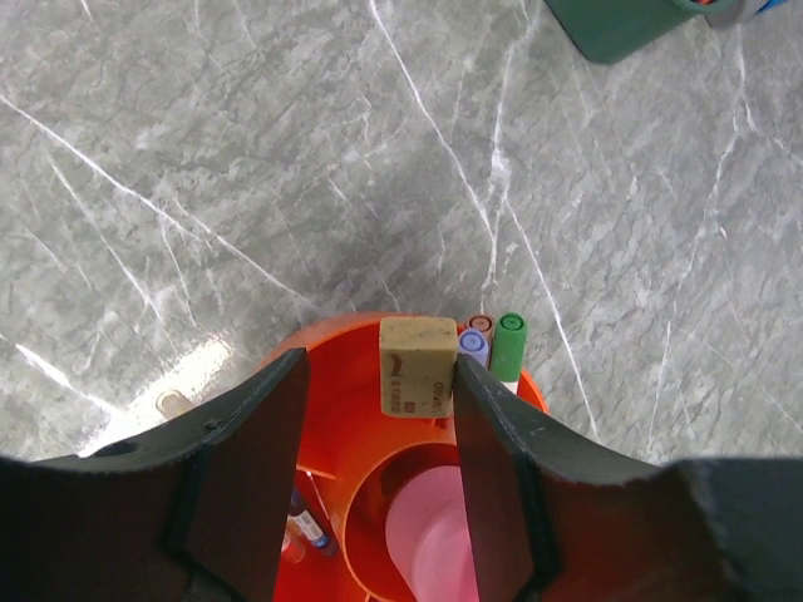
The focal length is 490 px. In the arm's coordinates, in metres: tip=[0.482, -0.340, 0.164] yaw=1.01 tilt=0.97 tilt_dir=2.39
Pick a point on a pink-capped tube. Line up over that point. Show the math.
Pink-capped tube: pixel (427, 539)
Going straight down, the gripper lands at: (380, 362)
Offset right in the picture: about 0.013 m
Offset up in the picture: about -0.053 m
Picture right, in the arm's axes = (cos(yaw), sin(yaw)) = (cos(1.01), sin(1.01)) = (0.532, 0.847)
Picture up, in the arm's axes = (-sin(yaw), cos(yaw)) = (-0.847, 0.532)
Move = offset right * picture right + offset up * picture up = 0.013 * (0.532, 0.847) + (-0.053) * (-0.847, 0.532) = (0.052, -0.017) m
Target = tip + move = (0.482, -0.340) + (0.052, -0.017) = (0.534, -0.357) m
Distance to move = sqrt(0.052^2 + (-0.017)^2) = 0.055 m
Already lined up (within 0.02 m)? 0.055 >= 0.02, so no
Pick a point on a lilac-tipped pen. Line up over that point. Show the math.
Lilac-tipped pen: pixel (473, 341)
Going straight down, the gripper lands at: (380, 362)
Offset right in the picture: about 0.040 m
Offset up in the picture: about 0.005 m
Picture right, in the arm's axes = (cos(yaw), sin(yaw)) = (cos(1.01), sin(1.01)) = (0.532, 0.847)
Picture up, in the arm's axes = (-sin(yaw), cos(yaw)) = (-0.847, 0.532)
Move = offset right * picture right + offset up * picture up = 0.040 * (0.532, 0.847) + 0.005 * (-0.847, 0.532) = (0.017, 0.037) m
Target = tip + move = (0.482, -0.340) + (0.017, 0.037) = (0.499, -0.303) m
Distance to move = sqrt(0.017^2 + 0.037^2) = 0.041 m
Already lined up (within 0.02 m)? 0.041 >= 0.02, so no
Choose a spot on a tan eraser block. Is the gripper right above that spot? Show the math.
Tan eraser block: pixel (417, 366)
Going straight down, the gripper lands at: (380, 362)
Offset right in the picture: about 0.008 m
Offset up in the picture: about -0.001 m
Picture right, in the arm's axes = (cos(yaw), sin(yaw)) = (cos(1.01), sin(1.01)) = (0.532, 0.847)
Picture up, in the arm's axes = (-sin(yaw), cos(yaw)) = (-0.847, 0.532)
Move = offset right * picture right + offset up * picture up = 0.008 * (0.532, 0.847) + (-0.001) * (-0.847, 0.532) = (0.005, 0.006) m
Target = tip + move = (0.482, -0.340) + (0.005, 0.006) = (0.487, -0.334) m
Distance to move = sqrt(0.005^2 + 0.006^2) = 0.008 m
Lined up (within 0.02 m)? 0.008 < 0.02, so yes
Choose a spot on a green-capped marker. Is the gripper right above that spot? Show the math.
Green-capped marker: pixel (510, 341)
Going straight down, the gripper lands at: (380, 362)
Offset right in the picture: about 0.058 m
Offset up in the picture: about 0.006 m
Picture right, in the arm's axes = (cos(yaw), sin(yaw)) = (cos(1.01), sin(1.01)) = (0.532, 0.847)
Picture up, in the arm's axes = (-sin(yaw), cos(yaw)) = (-0.847, 0.532)
Move = offset right * picture right + offset up * picture up = 0.058 * (0.532, 0.847) + 0.006 * (-0.847, 0.532) = (0.026, 0.052) m
Target = tip + move = (0.482, -0.340) + (0.026, 0.052) = (0.508, -0.288) m
Distance to move = sqrt(0.026^2 + 0.052^2) = 0.058 m
Lined up (within 0.02 m)? 0.058 >= 0.02, so no
